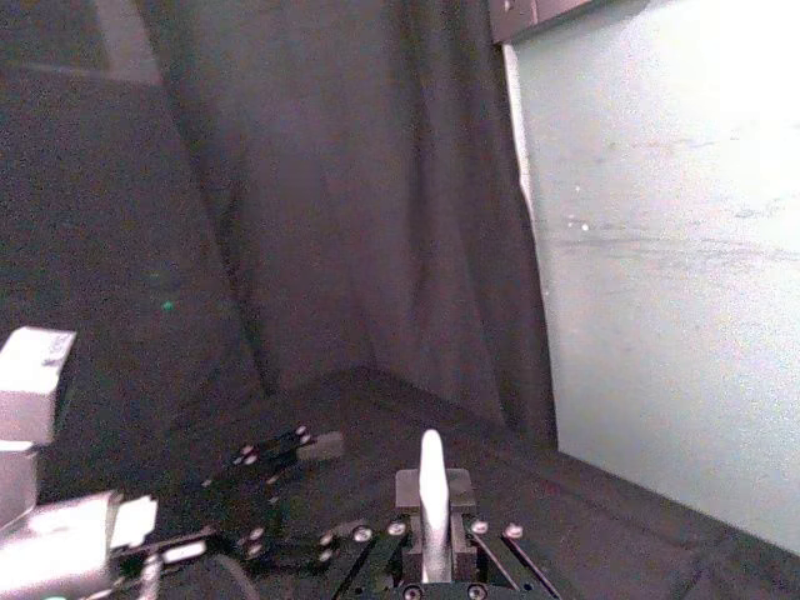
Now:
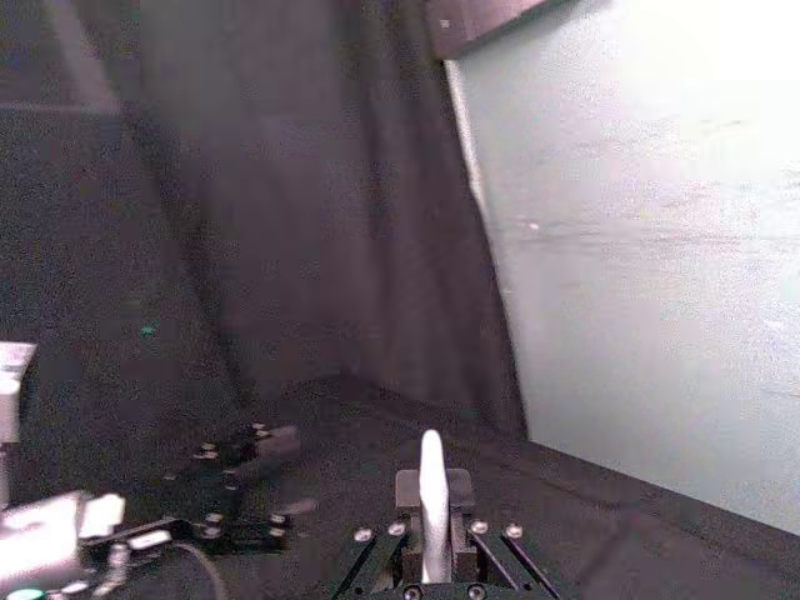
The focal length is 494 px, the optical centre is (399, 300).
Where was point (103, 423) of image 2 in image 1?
[121, 400]
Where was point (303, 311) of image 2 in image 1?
[333, 299]
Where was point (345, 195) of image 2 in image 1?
[387, 181]
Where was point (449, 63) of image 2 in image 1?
[506, 48]
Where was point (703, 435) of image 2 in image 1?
[752, 464]
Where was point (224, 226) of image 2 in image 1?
[259, 205]
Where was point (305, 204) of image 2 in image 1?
[344, 187]
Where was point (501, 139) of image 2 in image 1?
[557, 132]
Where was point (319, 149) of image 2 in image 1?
[363, 130]
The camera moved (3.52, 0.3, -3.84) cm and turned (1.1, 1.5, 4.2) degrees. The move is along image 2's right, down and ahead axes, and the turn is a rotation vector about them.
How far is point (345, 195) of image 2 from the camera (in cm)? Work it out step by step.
Match in image 1: (387, 181)
Lens distortion: small
With the camera's turn undone = (387, 181) rotated by (-1.1, -1.5, -4.2) degrees = (366, 193)
Disparity in x = 366 − 345 = 21 px
Pixels from centre = 366 − 399 = -33 px
Depth = (focal length × move right − pixels from centre × move ahead) ÷ disparity = (494 × 3.52 − (-33) × (-3.84)) ÷ 21 = (1738.88 − 126.72) ÷ 21 = 1612.16 ÷ 21 = 76.8 cm
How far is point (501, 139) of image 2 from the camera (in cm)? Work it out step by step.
Match in image 1: (557, 132)
Lens distortion: small
With the camera's turn undone = (557, 132) rotated by (-1.1, -1.5, -4.2) degrees = (530, 133)
Disparity in x = 530 − 501 = 29 px
Pixels from centre = 530 − 399 = 131 px
Depth = (focal length × move right − pixels from centre × move ahead) ÷ disparity = (494 × 3.52 − 131 × (-3.84)) ÷ 29 = (1738.88 − (-503.04)) ÷ 29 = 2241.92 ÷ 29 = 77.3 cm
